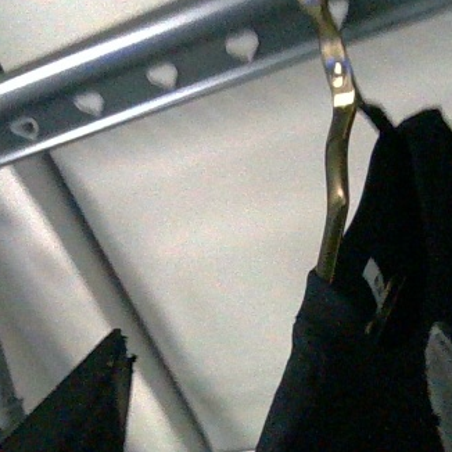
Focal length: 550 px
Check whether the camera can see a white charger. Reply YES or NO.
NO.

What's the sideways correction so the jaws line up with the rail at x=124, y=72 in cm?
Left 6.4 centimeters.

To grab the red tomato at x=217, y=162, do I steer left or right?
I can't tell, because I don't see any red tomato.

